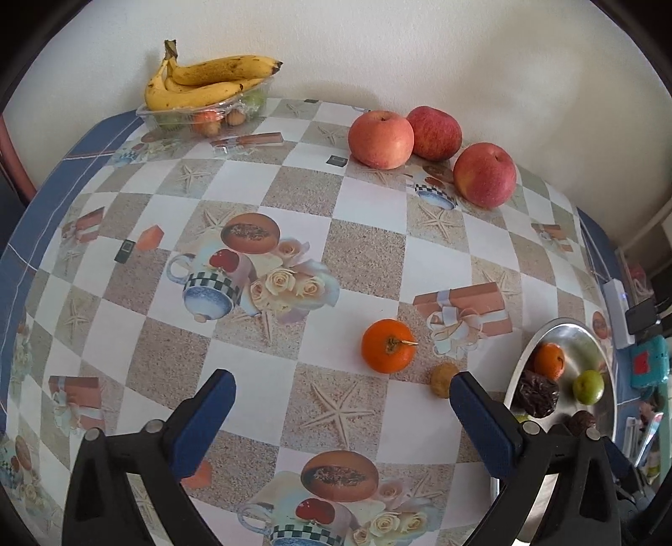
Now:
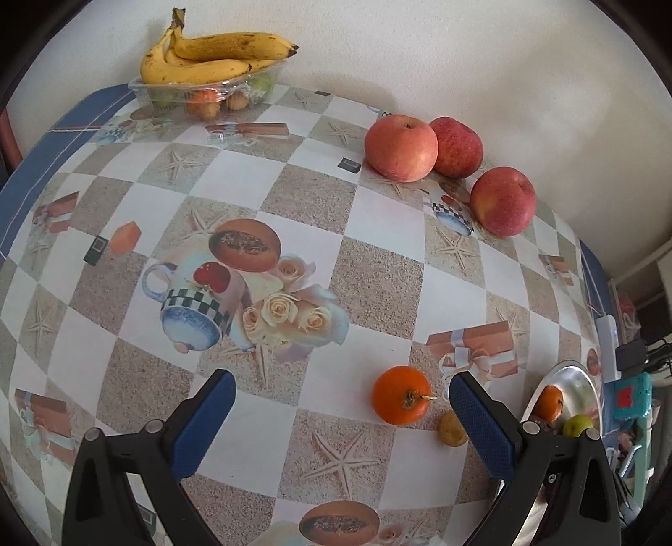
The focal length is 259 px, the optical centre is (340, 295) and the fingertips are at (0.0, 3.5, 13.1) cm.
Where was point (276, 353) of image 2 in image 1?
[278, 316]
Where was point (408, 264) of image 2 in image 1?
[391, 236]
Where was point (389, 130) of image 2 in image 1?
[366, 125]
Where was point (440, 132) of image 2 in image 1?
[416, 120]
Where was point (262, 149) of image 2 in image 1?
[260, 156]
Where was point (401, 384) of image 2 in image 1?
[384, 333]
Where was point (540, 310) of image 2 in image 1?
[533, 273]
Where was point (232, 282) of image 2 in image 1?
[241, 263]
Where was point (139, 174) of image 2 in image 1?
[156, 187]
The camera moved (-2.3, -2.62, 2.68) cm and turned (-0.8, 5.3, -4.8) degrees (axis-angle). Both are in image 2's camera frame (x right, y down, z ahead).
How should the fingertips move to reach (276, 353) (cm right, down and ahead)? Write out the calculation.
Same point in image 1: (278, 316)
Lens distortion: small
Corrected for the turn = (278, 316) rotated by (0.8, -5.3, 4.8) degrees = (251, 306)
Parallax in y = 306 - 353 = -47 px
Pixels from centre = 306 - 295 = 11 px
Depth = (focal length · move down - pixels from centre · move ahead) / parallax = (259 · (-2.62) - 11 · 2.68) / (-47) = (-678.58 - 29.48) / (-47) = -708.06 / (-47) = 15.1 cm
Right of the camera ≈ -3.9 cm
Down from the camera ≈ 3.5 cm
From the fingertips = (right, down, depth) - fingertips = (-3.9, 3.5, 15.1) - (0.0, 3.5, 13.1) = (-3.9, 0.0, 2.0) cm
Between the fingers? no
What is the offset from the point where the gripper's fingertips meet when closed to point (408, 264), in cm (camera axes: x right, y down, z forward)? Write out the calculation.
Same point in image 1: (391, 236)
Lens distortion: small
Corrected for the turn = (391, 236) rotated by (0.8, -5.3, 4.8) degrees = (371, 237)
Parallax in x = 371 - 408 = -37 px
Pixels from centre = 371 - 340 = 31 px
Depth = (focal length · move right - pixels from centre · move ahead) / parallax = (259 · (-2.3) - 31 · 2.68) / (-37) = (-595.7 - 83.08) / (-37) = -678.78 / (-37) = 18.3 cm
Right of the camera ≈ 5.0 cm
Down from the camera ≈ -2.2 cm
From the fingertips = (right, down, depth) - fingertips = (5.0, -2.2, 18.3) - (0.0, 3.5, 13.1) = (5.0, -5.7, 5.2) cm
Between the fingers? no
